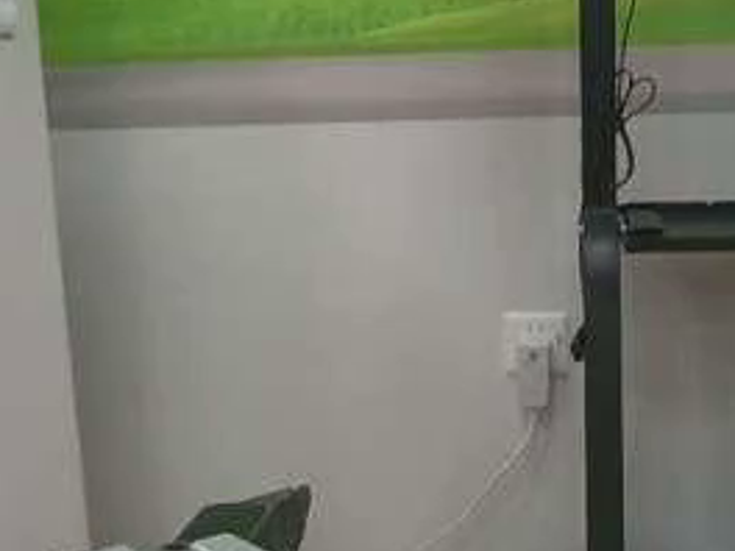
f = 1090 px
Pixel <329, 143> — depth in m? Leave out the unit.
1.46

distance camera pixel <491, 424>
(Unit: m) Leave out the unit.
1.49

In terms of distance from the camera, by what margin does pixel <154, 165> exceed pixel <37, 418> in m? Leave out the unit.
0.27

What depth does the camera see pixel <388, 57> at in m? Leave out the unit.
1.42

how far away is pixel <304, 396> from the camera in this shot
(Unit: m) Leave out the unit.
1.55

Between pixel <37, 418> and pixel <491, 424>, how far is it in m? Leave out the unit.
0.58

